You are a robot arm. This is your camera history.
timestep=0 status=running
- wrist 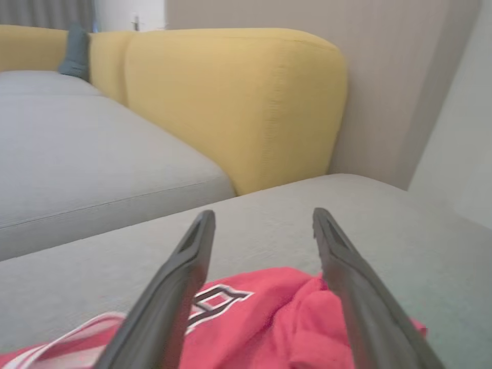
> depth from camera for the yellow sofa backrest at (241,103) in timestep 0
~62.3 centimetres
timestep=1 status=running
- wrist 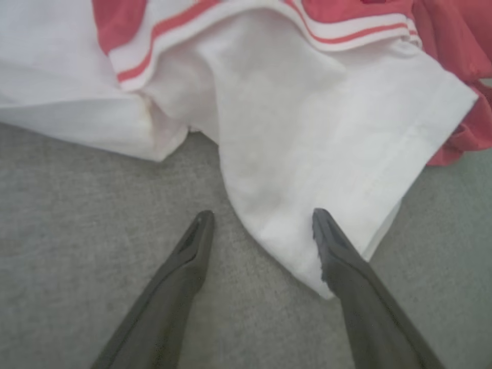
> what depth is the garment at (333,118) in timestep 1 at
~11.9 centimetres
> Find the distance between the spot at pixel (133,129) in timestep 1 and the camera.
~9.1 centimetres
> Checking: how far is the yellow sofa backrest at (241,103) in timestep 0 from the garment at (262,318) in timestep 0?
~53.6 centimetres
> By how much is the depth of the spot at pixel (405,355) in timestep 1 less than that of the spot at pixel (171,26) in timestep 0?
145.4 centimetres
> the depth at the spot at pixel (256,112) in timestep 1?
~10.0 centimetres
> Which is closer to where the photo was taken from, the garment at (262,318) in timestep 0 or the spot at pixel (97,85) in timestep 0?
the garment at (262,318) in timestep 0
